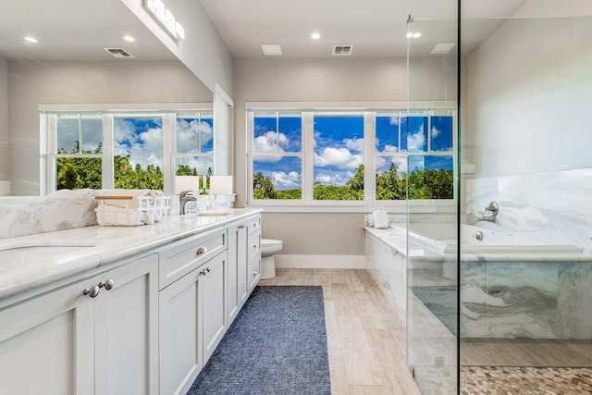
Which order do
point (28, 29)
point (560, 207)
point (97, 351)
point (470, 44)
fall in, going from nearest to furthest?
point (97, 351) → point (28, 29) → point (470, 44) → point (560, 207)

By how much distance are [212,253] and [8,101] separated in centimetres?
111

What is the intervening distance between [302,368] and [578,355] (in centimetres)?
156

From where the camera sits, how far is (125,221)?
65.6 inches

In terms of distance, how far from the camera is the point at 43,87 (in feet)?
4.42

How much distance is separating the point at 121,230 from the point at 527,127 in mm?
2862

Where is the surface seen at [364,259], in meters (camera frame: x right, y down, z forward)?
(0.91, 0.82, 4.38)

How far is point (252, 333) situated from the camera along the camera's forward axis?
2338mm

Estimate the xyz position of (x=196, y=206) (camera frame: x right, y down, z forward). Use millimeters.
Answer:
(-934, 87, 3102)

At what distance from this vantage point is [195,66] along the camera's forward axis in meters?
3.02

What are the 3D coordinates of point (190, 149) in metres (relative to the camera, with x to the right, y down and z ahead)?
(-0.90, -0.41, 2.81)

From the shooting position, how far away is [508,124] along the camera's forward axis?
2646mm

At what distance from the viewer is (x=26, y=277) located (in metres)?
0.63

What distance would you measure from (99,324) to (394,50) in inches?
169

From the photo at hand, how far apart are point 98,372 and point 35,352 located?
233mm

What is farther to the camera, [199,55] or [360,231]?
[360,231]

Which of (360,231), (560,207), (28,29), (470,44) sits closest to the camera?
(28,29)

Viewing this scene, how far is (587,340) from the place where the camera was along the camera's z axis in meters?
1.87

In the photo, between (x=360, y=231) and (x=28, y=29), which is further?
(x=360, y=231)

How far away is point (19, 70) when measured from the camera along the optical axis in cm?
123

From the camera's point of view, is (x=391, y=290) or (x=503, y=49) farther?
(x=391, y=290)

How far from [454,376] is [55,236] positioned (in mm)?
1637

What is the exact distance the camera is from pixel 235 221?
2.43m
